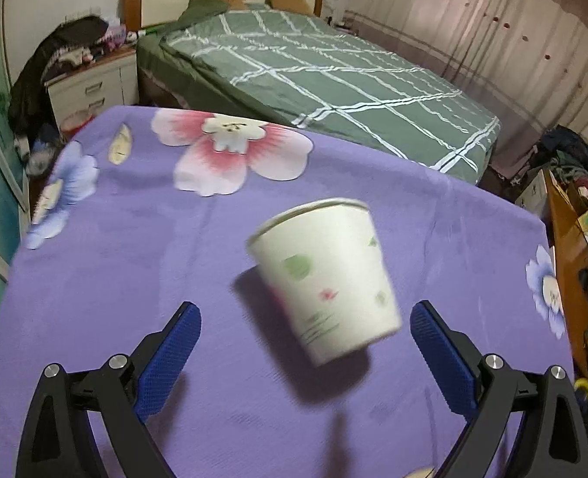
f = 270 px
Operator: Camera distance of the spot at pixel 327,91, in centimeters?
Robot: That's 81.6 centimeters.
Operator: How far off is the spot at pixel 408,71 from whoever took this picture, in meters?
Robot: I'd estimate 1.420 meters.
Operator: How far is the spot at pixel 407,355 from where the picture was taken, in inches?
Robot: The camera is 6.5 inches from the spot at pixel 407,355.
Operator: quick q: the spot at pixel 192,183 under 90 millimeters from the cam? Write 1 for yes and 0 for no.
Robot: 0
